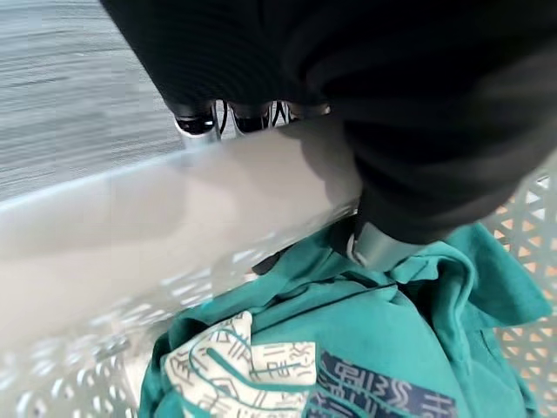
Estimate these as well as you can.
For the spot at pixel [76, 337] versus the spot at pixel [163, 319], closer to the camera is the spot at pixel [76, 337].
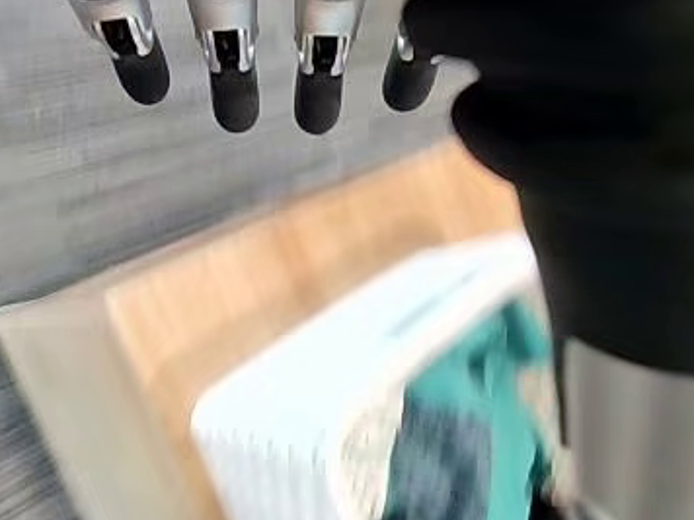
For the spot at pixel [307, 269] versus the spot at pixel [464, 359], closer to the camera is the spot at pixel [464, 359].
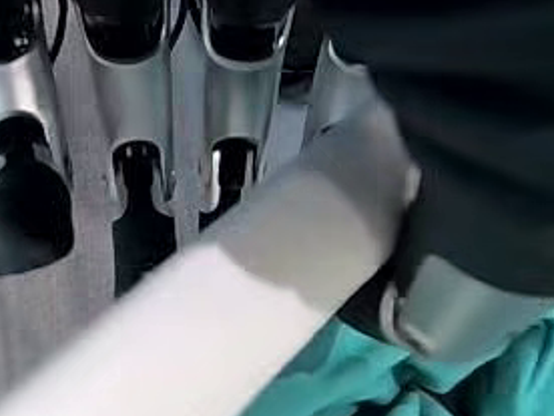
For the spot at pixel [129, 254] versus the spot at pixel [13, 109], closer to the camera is the spot at pixel [13, 109].
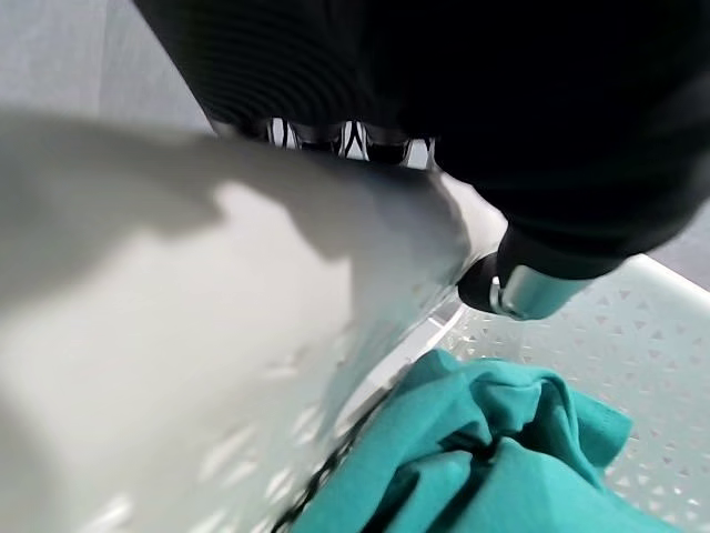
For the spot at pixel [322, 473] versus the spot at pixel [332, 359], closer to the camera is the spot at pixel [332, 359].
